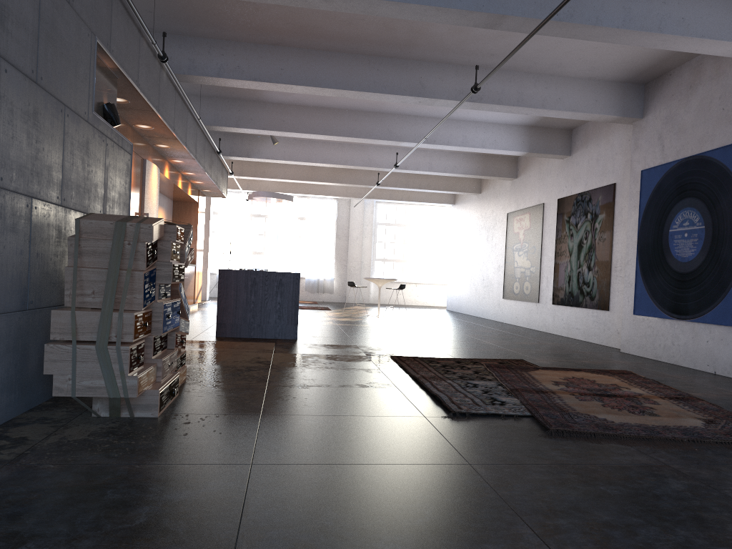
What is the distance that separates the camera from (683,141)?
830cm

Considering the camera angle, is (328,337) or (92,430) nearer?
(92,430)

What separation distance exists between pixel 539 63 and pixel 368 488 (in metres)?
7.36

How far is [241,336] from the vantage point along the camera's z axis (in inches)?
354

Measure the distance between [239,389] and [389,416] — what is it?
1402 millimetres

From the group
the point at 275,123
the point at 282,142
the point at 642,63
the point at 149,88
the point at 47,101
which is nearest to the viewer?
the point at 47,101

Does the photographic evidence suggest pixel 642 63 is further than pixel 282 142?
No

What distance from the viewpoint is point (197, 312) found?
1376cm

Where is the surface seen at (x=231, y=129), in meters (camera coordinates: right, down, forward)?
(-2.88, -2.84, 11.33)

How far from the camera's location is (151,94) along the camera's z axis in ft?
22.8

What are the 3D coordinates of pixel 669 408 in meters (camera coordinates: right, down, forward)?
(2.16, 0.94, 4.93)

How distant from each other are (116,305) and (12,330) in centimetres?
58

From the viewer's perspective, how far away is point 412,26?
24.9 ft

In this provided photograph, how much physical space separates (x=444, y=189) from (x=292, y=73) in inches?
381

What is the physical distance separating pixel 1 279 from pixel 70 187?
1.23 meters

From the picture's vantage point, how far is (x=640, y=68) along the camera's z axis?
862cm

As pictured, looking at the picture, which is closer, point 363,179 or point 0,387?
point 0,387

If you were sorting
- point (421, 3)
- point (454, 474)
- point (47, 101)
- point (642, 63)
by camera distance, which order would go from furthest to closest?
1. point (642, 63)
2. point (421, 3)
3. point (47, 101)
4. point (454, 474)

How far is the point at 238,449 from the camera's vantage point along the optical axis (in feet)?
10.9

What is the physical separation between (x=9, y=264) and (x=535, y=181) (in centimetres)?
1178

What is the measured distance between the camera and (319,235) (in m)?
22.8

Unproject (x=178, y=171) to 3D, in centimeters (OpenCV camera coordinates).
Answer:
(-391, -212, 1152)

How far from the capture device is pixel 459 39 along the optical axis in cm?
792
